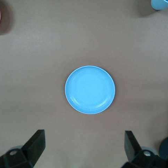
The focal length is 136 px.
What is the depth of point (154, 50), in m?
0.518
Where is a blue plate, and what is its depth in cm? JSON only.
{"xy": [90, 90], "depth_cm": 55.6}
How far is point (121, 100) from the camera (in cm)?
56.7
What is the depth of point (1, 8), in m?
0.508
